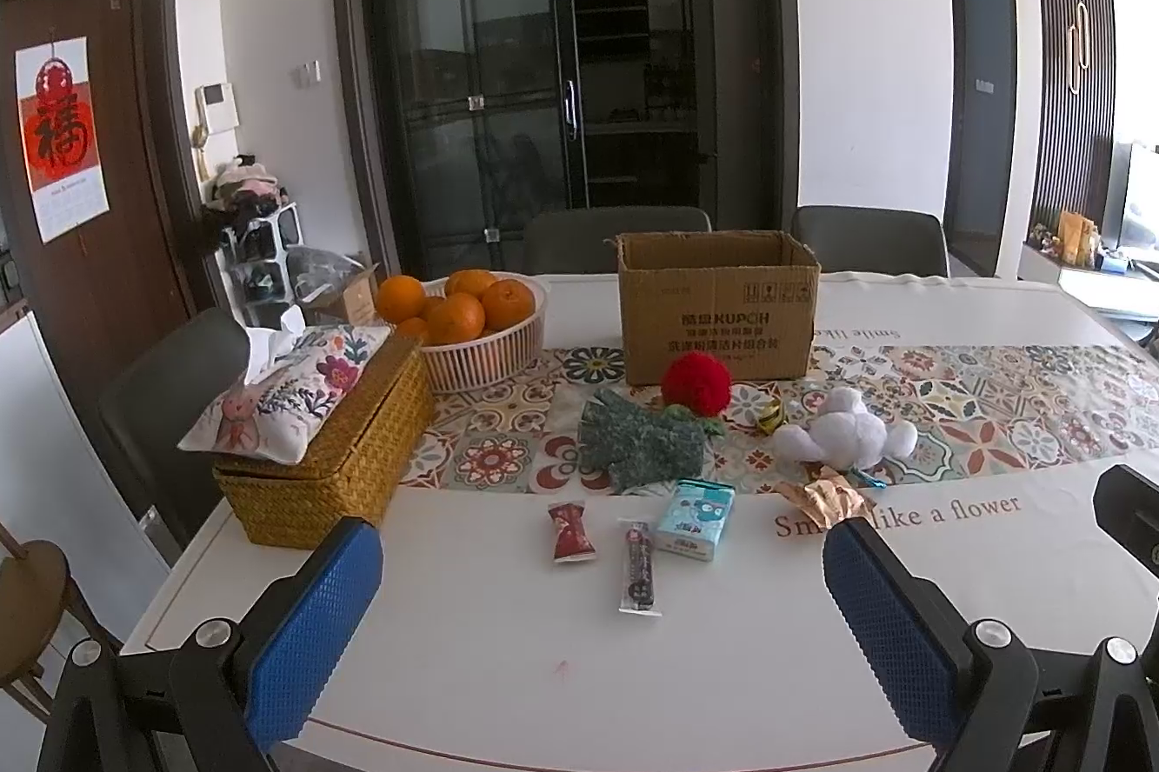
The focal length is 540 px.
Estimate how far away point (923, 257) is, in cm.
96.7
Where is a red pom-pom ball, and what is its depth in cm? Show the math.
Pixel: (697, 380)
Opposite edges: (666, 371), (730, 395)
Size in pixels = sqrt((730 - 666)**2 + (395 - 371)**2) = 68 px
Actual size ~ 7.3 cm
Distance from the camera = focal length * actual size / size in pixels = 540 * 7.3 / 68 = 58.0 cm
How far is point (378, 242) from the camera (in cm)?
186.8
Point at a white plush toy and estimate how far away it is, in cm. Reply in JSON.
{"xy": [848, 435], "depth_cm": 47.1}
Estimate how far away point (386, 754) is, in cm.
27.2
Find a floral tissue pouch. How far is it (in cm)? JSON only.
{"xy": [272, 415], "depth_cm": 39.1}
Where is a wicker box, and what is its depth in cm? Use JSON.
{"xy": [349, 470], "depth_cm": 42.3}
